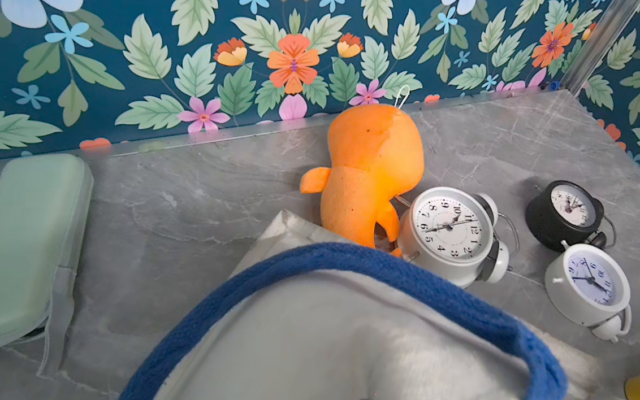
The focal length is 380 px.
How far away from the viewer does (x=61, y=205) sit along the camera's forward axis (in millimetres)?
413

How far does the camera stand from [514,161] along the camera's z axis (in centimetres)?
56.4

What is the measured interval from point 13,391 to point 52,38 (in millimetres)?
308

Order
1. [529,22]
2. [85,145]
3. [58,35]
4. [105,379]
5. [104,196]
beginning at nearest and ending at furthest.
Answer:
1. [105,379]
2. [58,35]
3. [104,196]
4. [85,145]
5. [529,22]

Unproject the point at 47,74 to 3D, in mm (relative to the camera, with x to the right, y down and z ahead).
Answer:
(-278, -124, 460)

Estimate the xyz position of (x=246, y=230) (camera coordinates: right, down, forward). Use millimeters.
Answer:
(-79, 34, 460)

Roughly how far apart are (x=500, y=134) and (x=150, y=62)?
51.0 cm

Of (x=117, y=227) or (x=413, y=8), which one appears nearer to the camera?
(x=117, y=227)

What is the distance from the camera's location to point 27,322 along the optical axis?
1.181 ft

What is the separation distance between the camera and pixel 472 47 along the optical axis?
0.578 meters

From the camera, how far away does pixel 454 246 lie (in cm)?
40.0

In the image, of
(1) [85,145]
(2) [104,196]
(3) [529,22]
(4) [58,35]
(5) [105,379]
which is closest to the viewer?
(5) [105,379]

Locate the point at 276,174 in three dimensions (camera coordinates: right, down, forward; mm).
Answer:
(-52, -30, 514)

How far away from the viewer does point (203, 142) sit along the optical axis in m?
0.537

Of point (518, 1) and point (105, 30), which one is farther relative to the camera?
point (518, 1)

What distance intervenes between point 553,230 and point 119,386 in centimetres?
48.5

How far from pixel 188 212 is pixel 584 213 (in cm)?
48.3

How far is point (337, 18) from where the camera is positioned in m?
0.489

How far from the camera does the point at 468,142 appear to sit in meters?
0.579

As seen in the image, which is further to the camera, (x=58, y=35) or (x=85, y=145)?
(x=85, y=145)

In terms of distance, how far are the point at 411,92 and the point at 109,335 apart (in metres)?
0.498

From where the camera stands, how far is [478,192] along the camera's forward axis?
20.34 inches

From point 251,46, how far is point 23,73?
22.8 cm
